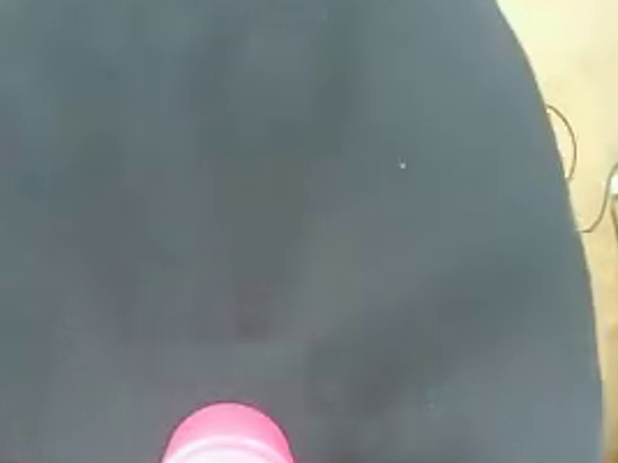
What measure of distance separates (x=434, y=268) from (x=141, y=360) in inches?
5.39

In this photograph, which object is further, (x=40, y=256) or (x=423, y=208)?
(x=423, y=208)

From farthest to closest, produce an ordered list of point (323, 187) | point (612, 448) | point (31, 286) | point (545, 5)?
1. point (545, 5)
2. point (612, 448)
3. point (323, 187)
4. point (31, 286)

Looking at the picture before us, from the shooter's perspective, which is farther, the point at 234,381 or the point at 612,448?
the point at 612,448

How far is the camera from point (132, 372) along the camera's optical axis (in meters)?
0.182

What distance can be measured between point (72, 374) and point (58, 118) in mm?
115

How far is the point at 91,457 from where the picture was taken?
0.554 ft

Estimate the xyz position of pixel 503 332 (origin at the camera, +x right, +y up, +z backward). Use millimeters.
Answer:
(98, -46, -225)

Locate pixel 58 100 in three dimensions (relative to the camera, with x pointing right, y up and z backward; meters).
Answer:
(-0.112, 0.066, -0.200)

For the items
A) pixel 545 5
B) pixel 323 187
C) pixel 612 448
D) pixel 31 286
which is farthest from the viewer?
pixel 545 5

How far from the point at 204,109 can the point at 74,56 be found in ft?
0.233

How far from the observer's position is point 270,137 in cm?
21.9

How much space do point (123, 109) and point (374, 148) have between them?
0.383 feet

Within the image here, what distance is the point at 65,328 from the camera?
0.587ft

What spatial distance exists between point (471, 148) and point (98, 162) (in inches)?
7.13

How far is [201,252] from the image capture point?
20.0cm

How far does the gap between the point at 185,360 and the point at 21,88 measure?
0.151 m

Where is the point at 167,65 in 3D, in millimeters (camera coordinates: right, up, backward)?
(-64, 81, -216)

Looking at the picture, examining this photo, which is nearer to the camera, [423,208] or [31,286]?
[31,286]

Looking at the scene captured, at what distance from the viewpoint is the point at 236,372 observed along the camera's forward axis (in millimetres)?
192

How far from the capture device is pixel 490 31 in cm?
27.1

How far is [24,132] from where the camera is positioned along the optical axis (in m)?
0.193

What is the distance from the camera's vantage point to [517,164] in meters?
0.250
